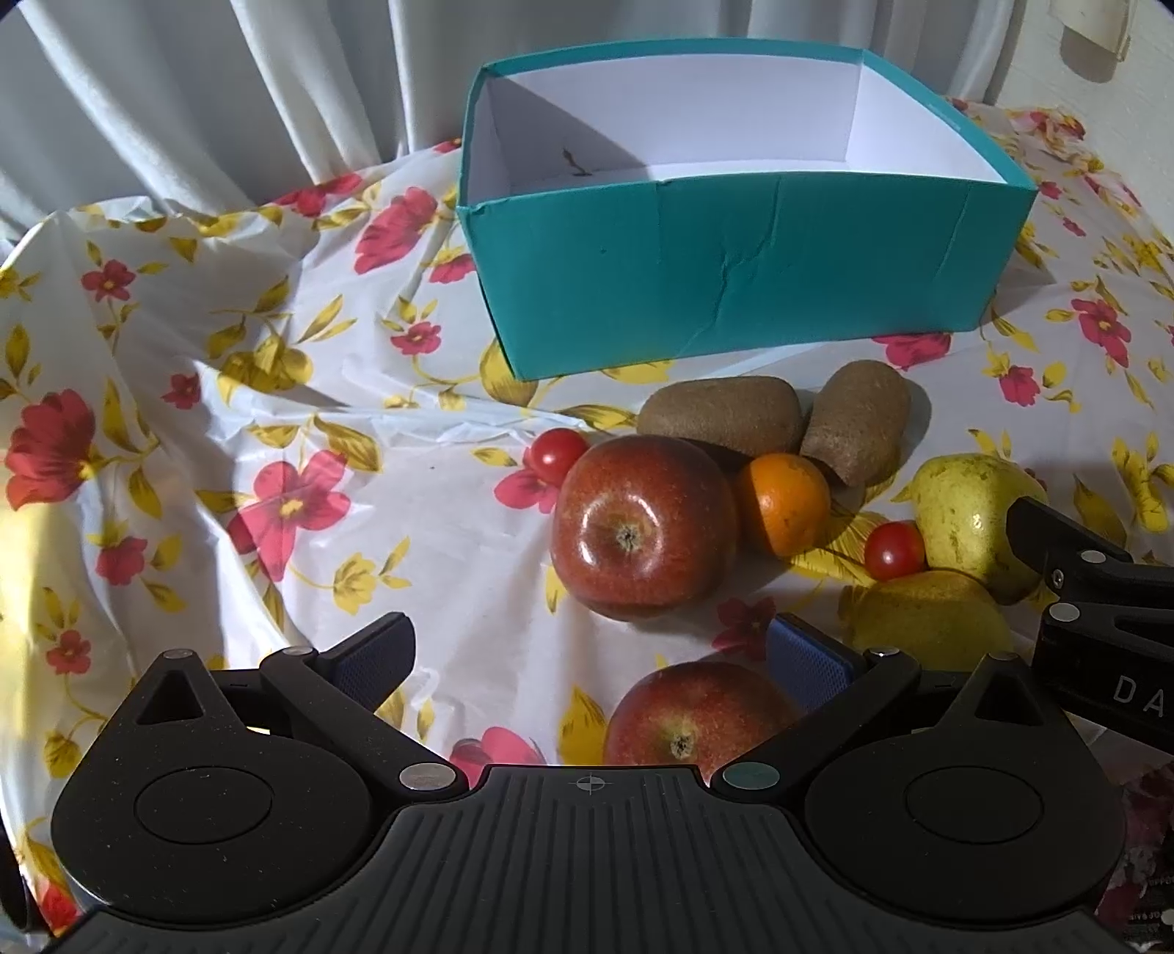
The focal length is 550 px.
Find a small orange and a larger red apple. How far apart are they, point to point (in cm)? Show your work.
Small orange: at (780, 492), depth ≈ 19.7 cm
Larger red apple: at (646, 518), depth ≈ 17.7 cm
Gap in the image plane ≈ 5.4 cm
Depth gap = 19.7 − 17.7 = 2.0 cm
Straight-line distance = √(gap in the image plane² + depth gap²) = √(5.4² + 2.0²) = 5.8 cm
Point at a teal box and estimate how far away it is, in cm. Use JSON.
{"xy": [658, 200], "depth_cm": 18.9}
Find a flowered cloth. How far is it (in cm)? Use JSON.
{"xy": [266, 425], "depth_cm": 26.7}
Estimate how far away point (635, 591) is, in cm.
17.9
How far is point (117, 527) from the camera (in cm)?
23.7
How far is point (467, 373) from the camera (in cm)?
29.0
